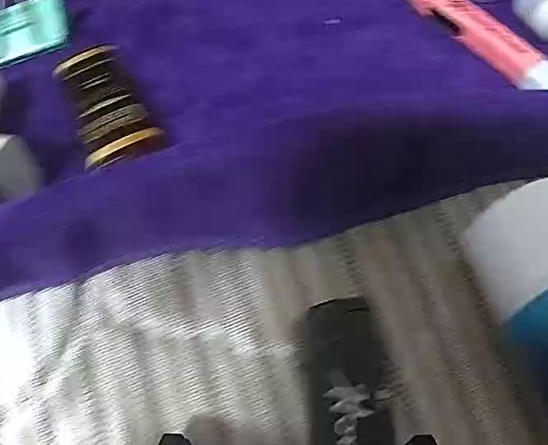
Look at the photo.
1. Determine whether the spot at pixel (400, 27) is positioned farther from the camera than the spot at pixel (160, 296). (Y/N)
Y
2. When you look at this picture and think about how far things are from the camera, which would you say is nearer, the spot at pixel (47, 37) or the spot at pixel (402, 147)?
the spot at pixel (402, 147)
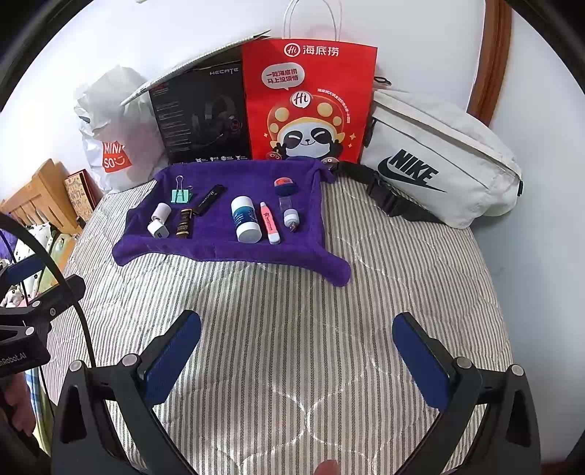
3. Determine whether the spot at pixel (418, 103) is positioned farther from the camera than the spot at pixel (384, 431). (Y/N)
Y
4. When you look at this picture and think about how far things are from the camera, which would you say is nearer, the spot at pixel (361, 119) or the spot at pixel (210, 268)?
the spot at pixel (210, 268)
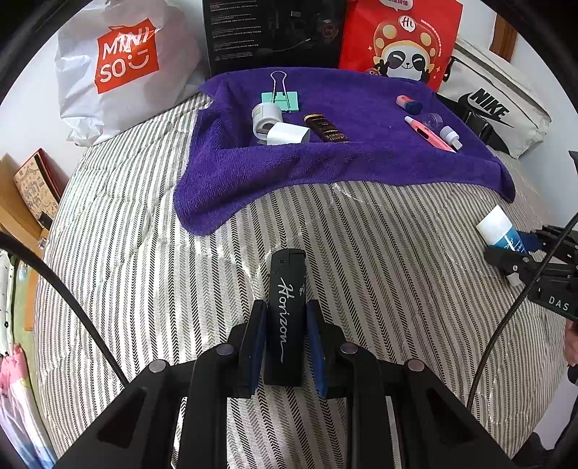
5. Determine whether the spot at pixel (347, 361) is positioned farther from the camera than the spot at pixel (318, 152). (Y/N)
N
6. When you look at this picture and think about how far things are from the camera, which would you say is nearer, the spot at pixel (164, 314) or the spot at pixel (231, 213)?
the spot at pixel (164, 314)
